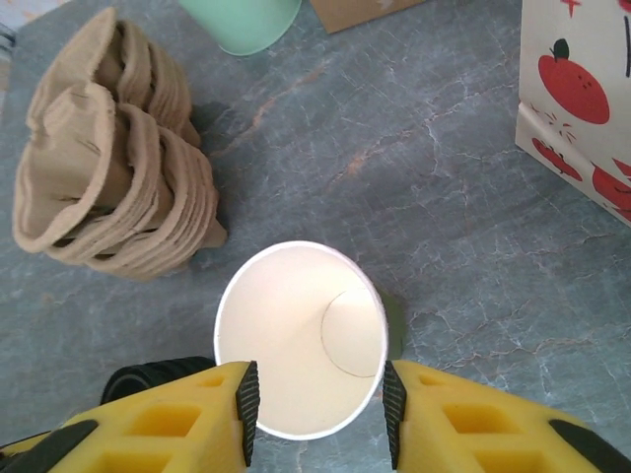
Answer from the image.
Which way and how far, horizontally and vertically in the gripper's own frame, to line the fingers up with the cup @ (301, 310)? 1.2 cm left, 8.5 cm down
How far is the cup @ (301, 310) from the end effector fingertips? 16.2 cm
